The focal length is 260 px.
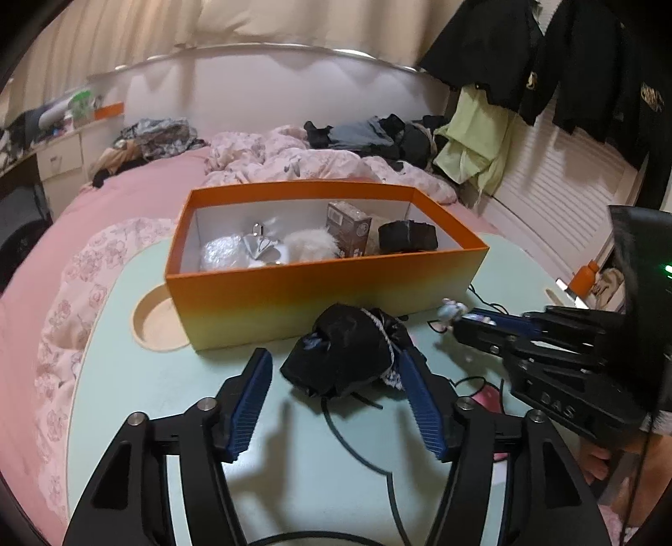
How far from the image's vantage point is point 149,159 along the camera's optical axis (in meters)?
0.92

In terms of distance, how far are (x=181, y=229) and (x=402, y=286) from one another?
0.523 feet

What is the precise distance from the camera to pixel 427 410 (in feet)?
0.26

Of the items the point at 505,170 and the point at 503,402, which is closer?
the point at 503,402

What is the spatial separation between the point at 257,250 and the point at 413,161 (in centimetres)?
107.8

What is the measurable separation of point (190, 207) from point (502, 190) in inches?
45.69

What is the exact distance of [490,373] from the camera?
0.17m

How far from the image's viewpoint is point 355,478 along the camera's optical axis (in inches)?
4.38

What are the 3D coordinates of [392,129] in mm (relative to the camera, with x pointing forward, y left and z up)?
(1032, -262, 727)

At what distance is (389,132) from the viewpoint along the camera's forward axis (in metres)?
1.04

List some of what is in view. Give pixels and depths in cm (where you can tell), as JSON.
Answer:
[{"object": "orange box", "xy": [328, 290], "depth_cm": 15.3}, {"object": "black cable", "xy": [346, 443]}, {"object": "pale green table", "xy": [177, 403], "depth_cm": 12.5}]

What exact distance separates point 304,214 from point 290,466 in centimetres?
21.5

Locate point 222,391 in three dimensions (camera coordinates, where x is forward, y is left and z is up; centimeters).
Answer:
(8.1, 4.0, -3.8)

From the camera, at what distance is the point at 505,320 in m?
0.15

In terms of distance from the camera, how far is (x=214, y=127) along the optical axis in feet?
3.46

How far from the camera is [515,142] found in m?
0.77

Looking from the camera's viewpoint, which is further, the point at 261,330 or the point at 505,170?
the point at 505,170

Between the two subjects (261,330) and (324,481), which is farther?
(261,330)
